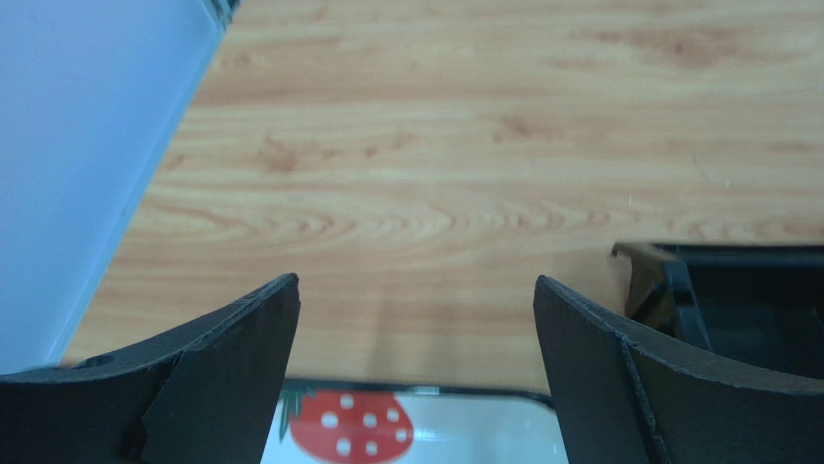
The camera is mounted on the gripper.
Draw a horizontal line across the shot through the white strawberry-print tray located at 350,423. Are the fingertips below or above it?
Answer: Above
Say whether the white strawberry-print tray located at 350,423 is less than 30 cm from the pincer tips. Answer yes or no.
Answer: Yes
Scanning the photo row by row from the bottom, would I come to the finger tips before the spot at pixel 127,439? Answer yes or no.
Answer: No
